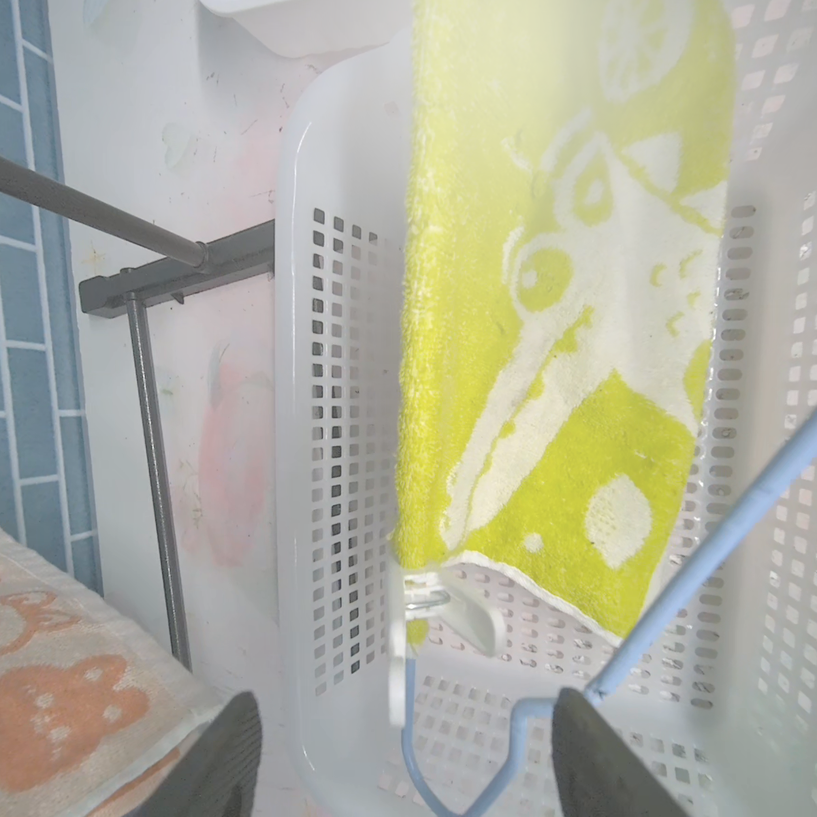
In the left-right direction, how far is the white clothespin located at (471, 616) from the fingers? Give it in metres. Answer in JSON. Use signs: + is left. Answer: {"left_m": -0.042}
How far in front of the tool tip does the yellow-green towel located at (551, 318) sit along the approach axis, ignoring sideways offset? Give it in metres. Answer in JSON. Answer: {"value_m": 0.149}
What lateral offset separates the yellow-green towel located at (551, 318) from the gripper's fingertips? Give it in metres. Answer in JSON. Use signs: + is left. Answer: {"left_m": -0.067}
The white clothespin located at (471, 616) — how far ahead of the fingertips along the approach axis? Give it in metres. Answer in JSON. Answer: {"value_m": 0.151}
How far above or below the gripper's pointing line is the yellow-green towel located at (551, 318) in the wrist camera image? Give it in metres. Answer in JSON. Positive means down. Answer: {"down_m": -0.038}
